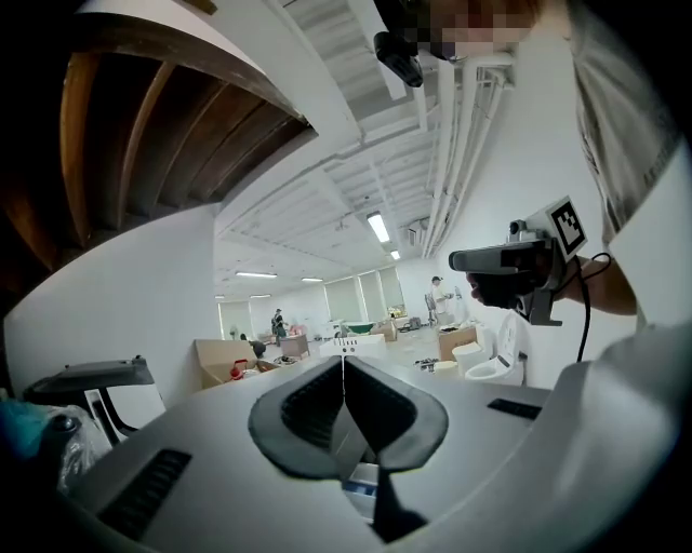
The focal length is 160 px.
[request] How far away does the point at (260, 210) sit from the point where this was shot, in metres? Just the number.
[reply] 1.969
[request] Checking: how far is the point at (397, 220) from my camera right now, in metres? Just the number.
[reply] 3.139
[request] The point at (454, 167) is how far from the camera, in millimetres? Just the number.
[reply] 1287
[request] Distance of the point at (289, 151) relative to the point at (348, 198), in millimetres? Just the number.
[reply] 1214
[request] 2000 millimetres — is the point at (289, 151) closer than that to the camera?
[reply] Yes.
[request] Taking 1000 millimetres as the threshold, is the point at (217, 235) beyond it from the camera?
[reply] Yes.
